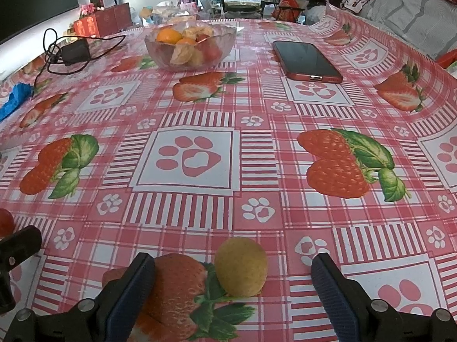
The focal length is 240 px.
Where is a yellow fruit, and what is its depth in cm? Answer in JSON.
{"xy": [240, 257], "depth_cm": 10.4}
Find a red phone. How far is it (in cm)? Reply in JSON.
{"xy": [303, 63], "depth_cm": 28.3}
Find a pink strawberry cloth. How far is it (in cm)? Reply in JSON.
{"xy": [179, 176], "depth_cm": 16.2}
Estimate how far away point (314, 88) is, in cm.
25.3
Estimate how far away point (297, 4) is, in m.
1.80
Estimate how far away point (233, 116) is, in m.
0.21
